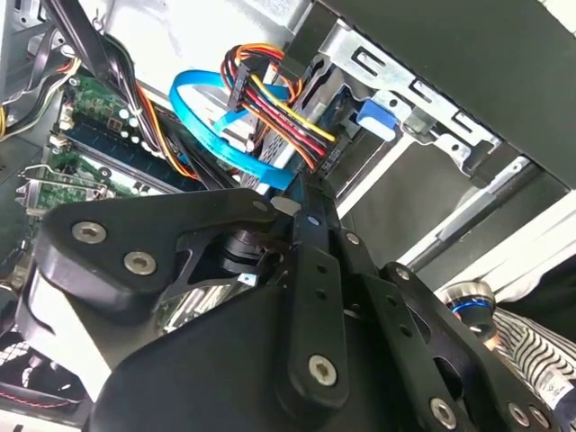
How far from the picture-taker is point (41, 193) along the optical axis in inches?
13.09

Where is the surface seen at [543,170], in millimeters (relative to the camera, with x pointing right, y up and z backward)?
(104, 18, -144)

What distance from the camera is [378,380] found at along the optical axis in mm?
75

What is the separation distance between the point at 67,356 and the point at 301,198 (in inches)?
3.47

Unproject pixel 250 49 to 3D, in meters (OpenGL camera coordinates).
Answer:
(-0.016, 0.072, -0.155)

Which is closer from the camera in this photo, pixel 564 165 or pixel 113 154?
pixel 564 165

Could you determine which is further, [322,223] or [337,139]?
[337,139]

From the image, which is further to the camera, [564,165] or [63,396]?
[63,396]

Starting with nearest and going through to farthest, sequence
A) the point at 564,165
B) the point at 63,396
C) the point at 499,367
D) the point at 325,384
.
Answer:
the point at 325,384
the point at 499,367
the point at 564,165
the point at 63,396

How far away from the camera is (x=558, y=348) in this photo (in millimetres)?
604

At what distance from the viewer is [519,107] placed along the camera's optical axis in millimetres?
127

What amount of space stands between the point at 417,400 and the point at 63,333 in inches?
2.70

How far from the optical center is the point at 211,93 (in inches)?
11.85

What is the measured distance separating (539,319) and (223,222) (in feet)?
2.616

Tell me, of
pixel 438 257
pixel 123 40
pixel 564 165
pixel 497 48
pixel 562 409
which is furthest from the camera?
pixel 562 409

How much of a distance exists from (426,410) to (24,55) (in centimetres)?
26.3

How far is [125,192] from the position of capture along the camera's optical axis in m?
0.347

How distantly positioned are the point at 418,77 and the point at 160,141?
0.609 ft

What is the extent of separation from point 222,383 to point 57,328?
3.6 centimetres

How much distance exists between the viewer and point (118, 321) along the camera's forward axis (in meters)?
0.069

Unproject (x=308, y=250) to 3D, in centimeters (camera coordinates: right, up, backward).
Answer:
(0.6, -1.0, -9.4)

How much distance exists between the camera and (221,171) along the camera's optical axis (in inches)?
10.52

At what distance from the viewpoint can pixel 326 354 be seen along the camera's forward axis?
0.066m
